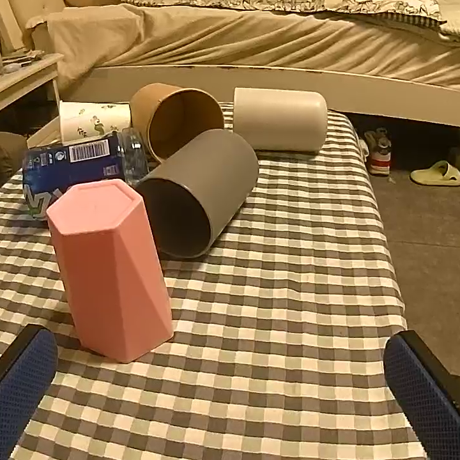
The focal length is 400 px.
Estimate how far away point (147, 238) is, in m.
0.21
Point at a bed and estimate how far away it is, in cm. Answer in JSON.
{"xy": [286, 41], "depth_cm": 118.5}
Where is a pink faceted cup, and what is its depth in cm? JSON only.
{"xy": [111, 268], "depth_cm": 19.2}
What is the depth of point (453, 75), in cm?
111.7
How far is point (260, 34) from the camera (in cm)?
118.7
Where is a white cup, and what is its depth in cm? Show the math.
Pixel: (279, 119)
Edge pixels: (233, 118), (327, 123)
Size in pixels = sqrt((327 - 233)^2 + (123 - 118)^2) = 94 px
Actual size ≈ 10.1 cm
Distance = focal length * actual size / size in pixels = 400 * 10.1 / 94 = 43.0 cm
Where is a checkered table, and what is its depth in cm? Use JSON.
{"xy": [255, 393], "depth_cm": 20.7}
